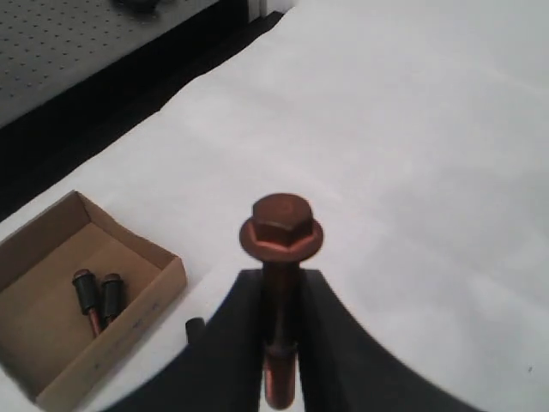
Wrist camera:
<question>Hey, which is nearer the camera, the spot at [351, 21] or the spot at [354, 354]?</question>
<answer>The spot at [354, 354] sits closer.</answer>
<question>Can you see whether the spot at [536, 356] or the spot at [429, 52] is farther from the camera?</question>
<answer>the spot at [429, 52]</answer>
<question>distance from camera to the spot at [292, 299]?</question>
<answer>Depth: 105 millimeters.</answer>
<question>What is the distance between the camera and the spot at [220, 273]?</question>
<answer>It's roughly 429 millimeters from the lens.</answer>
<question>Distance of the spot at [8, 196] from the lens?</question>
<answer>About 485 millimeters.</answer>
